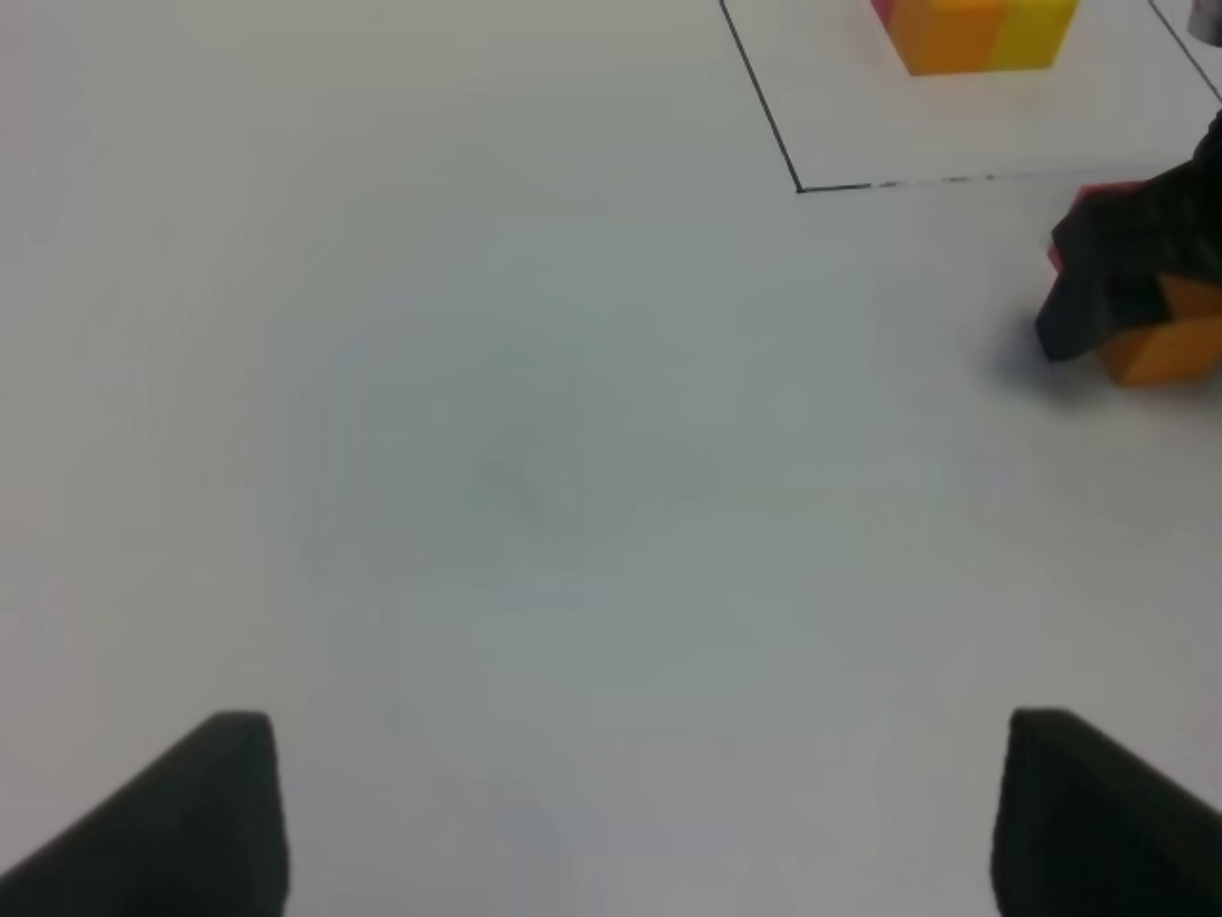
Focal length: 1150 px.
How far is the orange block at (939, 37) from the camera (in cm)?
58.0
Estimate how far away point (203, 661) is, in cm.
38.2
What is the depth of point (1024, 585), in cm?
42.0
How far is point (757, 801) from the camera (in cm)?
36.5
